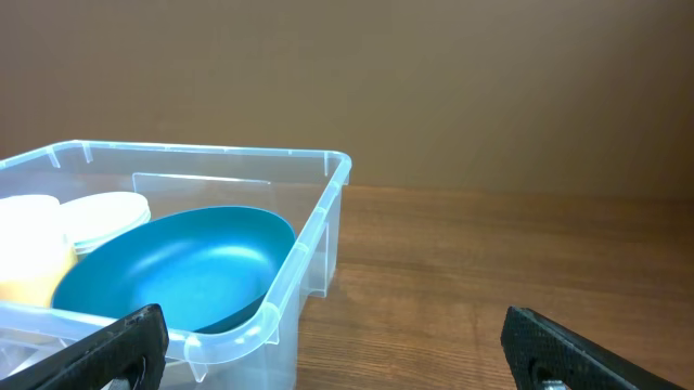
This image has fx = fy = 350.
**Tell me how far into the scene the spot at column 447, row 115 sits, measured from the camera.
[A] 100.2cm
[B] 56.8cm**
B

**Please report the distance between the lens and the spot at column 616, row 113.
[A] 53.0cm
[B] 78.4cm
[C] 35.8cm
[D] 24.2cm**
A

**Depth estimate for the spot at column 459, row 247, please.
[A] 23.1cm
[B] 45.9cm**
B

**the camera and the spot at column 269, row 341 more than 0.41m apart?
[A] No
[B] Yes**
A

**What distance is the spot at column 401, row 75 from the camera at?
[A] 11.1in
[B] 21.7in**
B

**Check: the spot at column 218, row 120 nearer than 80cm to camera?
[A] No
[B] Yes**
B

